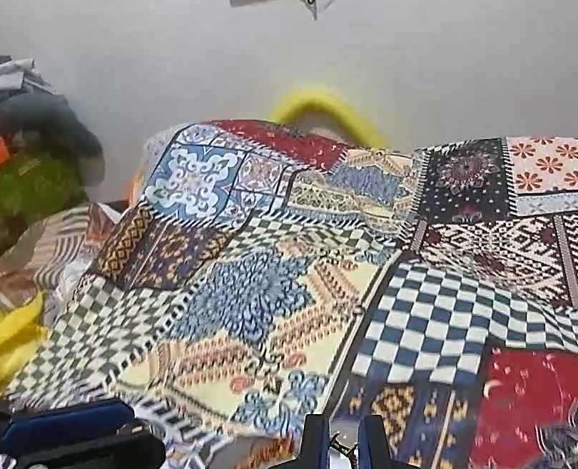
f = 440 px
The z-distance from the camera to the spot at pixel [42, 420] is 132 mm.
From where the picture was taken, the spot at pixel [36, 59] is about 1541 mm away.
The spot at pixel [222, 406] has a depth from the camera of 276 mm.
